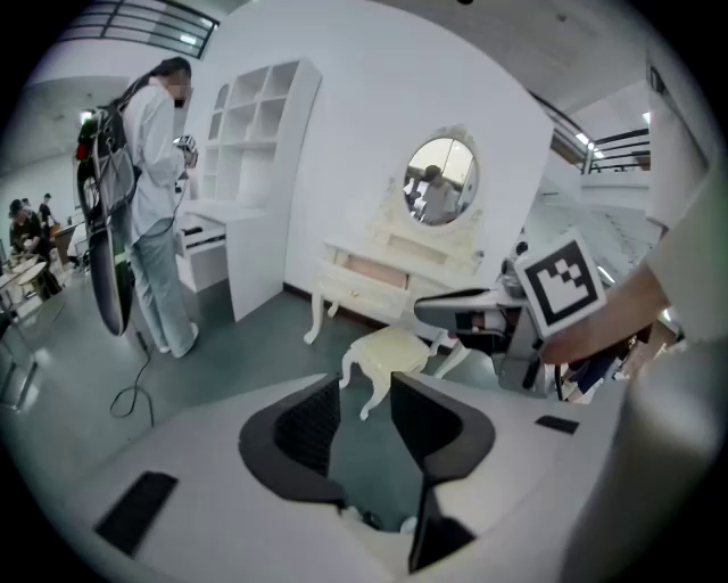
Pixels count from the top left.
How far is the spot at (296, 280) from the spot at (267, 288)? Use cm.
27 cm.
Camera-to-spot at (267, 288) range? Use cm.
136 cm.
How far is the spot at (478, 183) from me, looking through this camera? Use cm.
84 cm.
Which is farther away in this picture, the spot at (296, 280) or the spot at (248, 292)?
The spot at (296, 280).
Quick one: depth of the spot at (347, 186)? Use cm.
106 cm.
